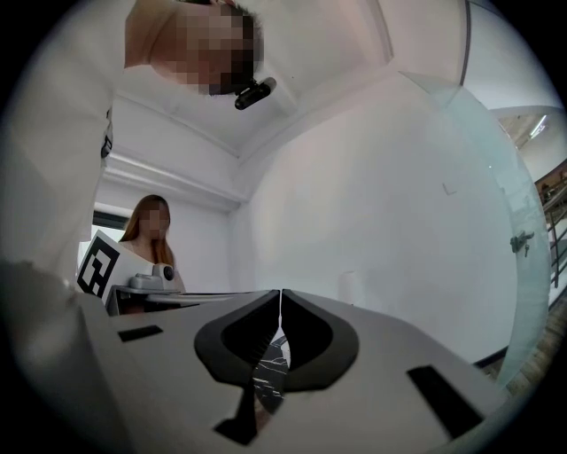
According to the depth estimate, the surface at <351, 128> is 1.02 m from the camera.
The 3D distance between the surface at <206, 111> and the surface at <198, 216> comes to 1.70 m.
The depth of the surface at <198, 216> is 1.55 m.
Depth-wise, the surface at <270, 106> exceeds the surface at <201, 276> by 0.36 m.
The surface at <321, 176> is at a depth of 1.13 m.
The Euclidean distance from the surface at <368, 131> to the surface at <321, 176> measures 0.61 m.
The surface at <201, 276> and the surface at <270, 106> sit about 2.68 m from each other.
